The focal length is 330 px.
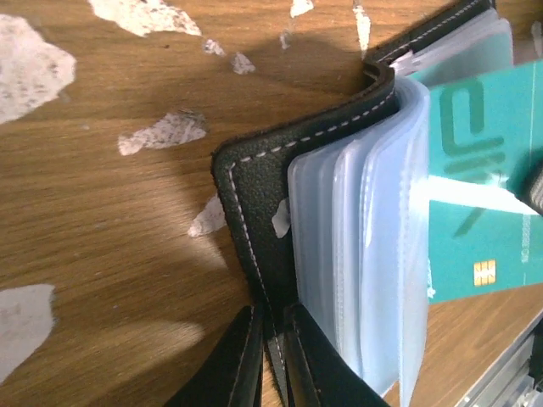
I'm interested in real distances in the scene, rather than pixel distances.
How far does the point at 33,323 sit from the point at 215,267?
0.131 ft

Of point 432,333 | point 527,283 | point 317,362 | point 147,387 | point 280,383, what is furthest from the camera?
point 432,333

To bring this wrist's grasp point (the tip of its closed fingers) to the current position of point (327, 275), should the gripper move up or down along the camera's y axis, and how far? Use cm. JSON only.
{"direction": "up", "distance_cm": 1.7}

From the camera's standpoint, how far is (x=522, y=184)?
113 millimetres

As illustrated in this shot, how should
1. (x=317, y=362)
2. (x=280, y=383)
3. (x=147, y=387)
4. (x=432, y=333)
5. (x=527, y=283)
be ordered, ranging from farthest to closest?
(x=432, y=333) > (x=527, y=283) > (x=280, y=383) > (x=147, y=387) > (x=317, y=362)

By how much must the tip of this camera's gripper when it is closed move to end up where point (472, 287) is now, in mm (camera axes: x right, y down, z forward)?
(79, -3, 35)

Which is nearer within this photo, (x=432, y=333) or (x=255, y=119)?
(x=255, y=119)

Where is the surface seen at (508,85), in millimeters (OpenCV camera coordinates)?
(73, -37, 101)

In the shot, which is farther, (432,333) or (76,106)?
(432,333)

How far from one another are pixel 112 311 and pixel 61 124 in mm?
41

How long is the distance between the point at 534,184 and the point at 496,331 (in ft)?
0.53

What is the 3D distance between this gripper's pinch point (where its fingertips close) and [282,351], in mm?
9

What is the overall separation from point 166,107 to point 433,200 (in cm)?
9.1

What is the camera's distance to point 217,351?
6.6 centimetres

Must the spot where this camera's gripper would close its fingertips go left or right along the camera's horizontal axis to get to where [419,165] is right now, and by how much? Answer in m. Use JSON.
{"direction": "right", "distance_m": 0.040}

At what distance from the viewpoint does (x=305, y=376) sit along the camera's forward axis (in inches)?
2.42

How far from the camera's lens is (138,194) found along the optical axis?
72 mm

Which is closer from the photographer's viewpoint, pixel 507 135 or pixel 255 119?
pixel 255 119

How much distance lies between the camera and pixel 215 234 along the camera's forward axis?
0.279 ft

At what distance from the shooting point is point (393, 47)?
107 millimetres

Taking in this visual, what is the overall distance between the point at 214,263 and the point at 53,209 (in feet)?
0.13

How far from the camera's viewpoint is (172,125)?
0.07m

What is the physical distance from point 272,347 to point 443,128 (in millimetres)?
86

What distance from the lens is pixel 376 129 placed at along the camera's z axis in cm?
8.0

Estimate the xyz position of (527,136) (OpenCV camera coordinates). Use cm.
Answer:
(8.3, -2.3, 10.7)

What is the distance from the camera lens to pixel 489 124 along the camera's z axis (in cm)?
10.5

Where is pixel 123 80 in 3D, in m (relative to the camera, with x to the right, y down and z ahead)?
(-0.029, -0.025, 0.066)
